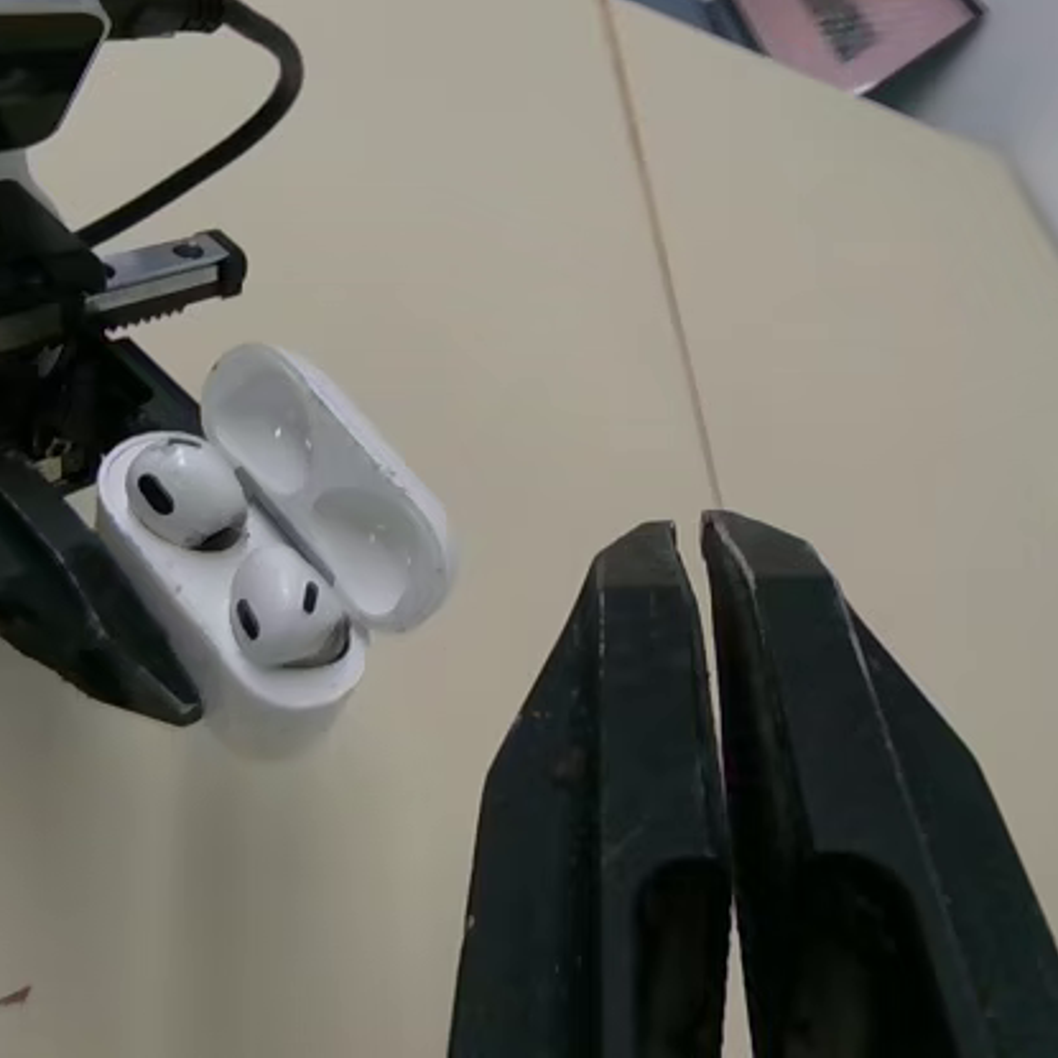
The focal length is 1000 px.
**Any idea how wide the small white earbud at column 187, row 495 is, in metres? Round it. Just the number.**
0.02

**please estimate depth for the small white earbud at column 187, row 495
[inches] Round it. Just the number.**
6

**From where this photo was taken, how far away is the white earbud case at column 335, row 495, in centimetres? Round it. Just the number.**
15

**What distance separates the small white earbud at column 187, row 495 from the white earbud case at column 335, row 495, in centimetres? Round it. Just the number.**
2

